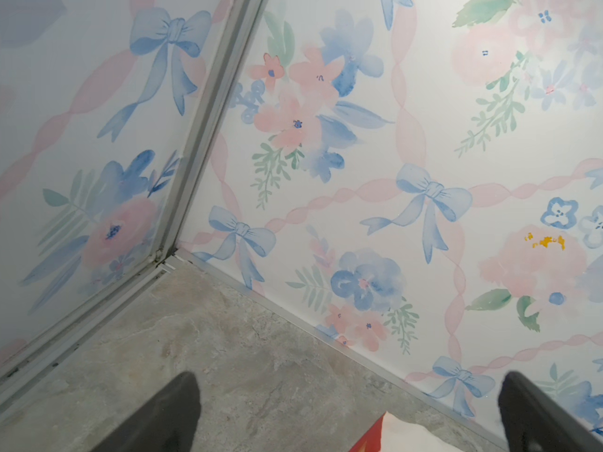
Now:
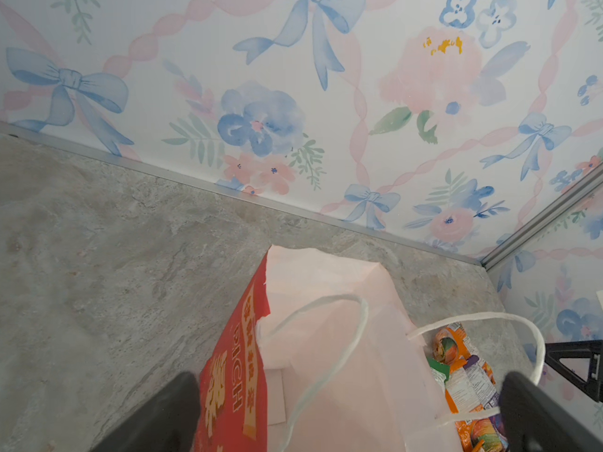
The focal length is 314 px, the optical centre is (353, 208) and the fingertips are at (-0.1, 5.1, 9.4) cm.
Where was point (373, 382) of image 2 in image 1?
out of view
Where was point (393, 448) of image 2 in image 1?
out of view
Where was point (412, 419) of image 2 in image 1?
out of view
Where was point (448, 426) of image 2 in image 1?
out of view
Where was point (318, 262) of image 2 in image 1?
[422, 443]
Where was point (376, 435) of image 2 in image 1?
out of view
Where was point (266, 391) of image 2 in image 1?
out of view
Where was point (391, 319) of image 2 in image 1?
out of view
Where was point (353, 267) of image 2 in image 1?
out of view
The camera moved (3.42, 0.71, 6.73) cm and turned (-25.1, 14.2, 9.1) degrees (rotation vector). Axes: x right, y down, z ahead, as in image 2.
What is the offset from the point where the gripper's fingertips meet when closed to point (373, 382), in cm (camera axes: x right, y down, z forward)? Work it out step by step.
Same point in image 1: out of view, so can't triangulate
Depth by eye ≈ 31.1 cm
Right of the camera ≈ 2.0 cm
Down from the camera ≈ 16.1 cm
Offset = (right, down, depth) − fingertips = (2.0, 16.1, 31.1) − (-0.1, 5.1, 9.4) = (2.1, 11.0, 21.7) cm
Between the fingers? no
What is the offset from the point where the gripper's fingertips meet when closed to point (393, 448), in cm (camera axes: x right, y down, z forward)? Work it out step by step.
Same point in image 1: out of view, so can't triangulate
Depth by eye ≈ 27.7 cm
Right of the camera ≈ 3.6 cm
Down from the camera ≈ 19.8 cm
Offset = (right, down, depth) − fingertips = (3.6, 19.8, 27.7) − (-0.1, 5.1, 9.4) = (3.7, 14.7, 18.3) cm
Between the fingers? no
